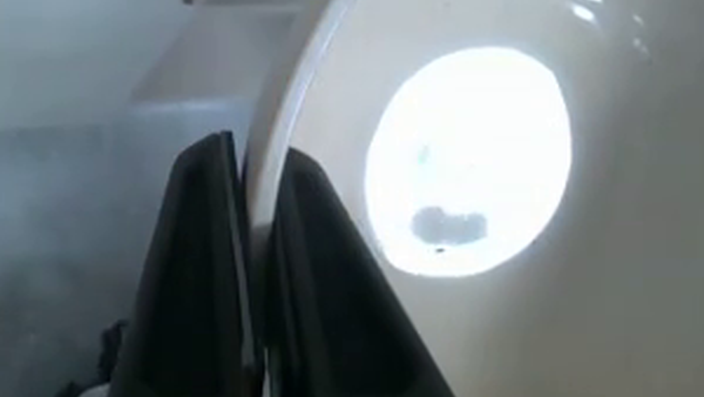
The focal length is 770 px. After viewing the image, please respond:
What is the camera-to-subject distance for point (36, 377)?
0.869 meters

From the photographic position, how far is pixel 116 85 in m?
0.712

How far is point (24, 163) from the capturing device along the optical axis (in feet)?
2.892

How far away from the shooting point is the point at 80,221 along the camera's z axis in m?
0.913

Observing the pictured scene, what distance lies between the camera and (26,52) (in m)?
0.559

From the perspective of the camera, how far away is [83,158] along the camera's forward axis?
3.018 feet

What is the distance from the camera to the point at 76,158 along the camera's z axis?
91.5cm

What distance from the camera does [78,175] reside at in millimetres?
915

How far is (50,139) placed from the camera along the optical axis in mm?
899
